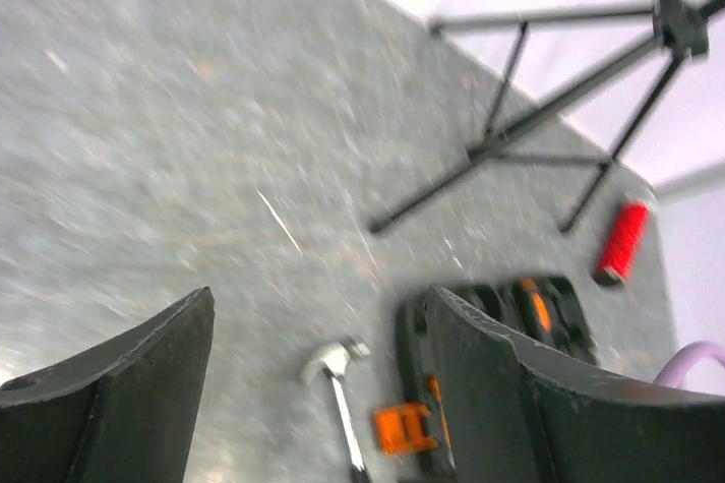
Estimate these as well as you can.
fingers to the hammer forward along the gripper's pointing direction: 9.7 cm
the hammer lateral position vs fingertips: 0.6 cm right
